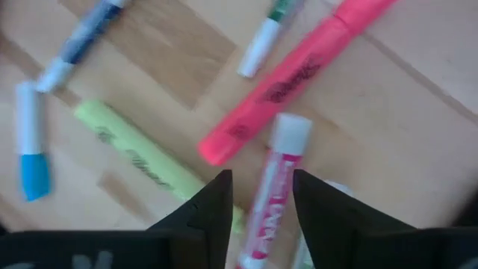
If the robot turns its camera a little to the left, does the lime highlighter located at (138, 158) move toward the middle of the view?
yes

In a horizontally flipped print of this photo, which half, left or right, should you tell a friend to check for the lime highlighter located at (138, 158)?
right

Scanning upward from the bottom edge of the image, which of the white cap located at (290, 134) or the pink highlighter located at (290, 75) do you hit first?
the white cap

